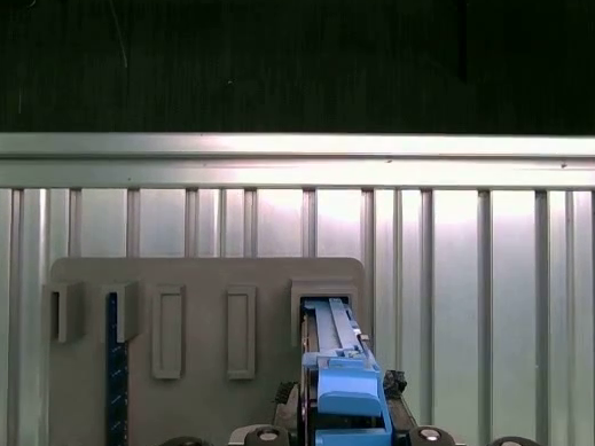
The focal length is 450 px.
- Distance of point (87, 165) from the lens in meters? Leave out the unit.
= 0.309
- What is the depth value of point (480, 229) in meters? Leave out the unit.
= 0.306
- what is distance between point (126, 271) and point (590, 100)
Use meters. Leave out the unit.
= 1.224
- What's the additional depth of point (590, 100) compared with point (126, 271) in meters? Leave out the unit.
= 0.807
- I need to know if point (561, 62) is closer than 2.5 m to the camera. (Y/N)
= Y
